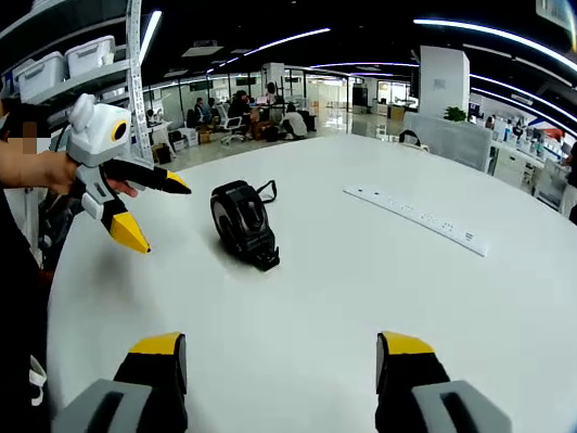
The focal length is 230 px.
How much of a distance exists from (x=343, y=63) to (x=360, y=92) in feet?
3.12

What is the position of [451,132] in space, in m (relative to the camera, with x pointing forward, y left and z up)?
(0.762, -0.708, 0.371)

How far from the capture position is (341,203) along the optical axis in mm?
400

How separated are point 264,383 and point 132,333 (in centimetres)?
14.4

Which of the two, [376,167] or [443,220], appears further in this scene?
[376,167]

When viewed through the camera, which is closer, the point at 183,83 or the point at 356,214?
the point at 356,214

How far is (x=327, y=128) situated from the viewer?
4.56 meters

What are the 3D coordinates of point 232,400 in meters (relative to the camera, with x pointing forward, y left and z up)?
(0.128, 0.042, -0.139)

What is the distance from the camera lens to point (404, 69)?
4549mm

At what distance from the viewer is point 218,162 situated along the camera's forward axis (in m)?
0.68

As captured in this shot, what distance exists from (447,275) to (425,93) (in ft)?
17.76

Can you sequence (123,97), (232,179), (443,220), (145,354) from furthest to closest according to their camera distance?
(123,97)
(232,179)
(443,220)
(145,354)

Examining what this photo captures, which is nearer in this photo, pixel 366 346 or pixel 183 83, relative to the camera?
pixel 366 346

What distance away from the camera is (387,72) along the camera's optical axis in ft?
15.90

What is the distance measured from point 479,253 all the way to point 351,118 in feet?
18.71

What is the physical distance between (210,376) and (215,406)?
28 millimetres

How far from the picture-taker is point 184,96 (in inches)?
199.12

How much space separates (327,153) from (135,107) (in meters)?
0.89

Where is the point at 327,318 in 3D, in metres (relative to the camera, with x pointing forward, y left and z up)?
(0.197, -0.037, -0.095)

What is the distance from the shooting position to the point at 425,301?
0.661ft

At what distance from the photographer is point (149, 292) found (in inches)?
8.82

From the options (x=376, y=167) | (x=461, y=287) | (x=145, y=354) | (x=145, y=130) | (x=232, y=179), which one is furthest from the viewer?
(x=145, y=130)

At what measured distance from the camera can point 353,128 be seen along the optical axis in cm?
474.8
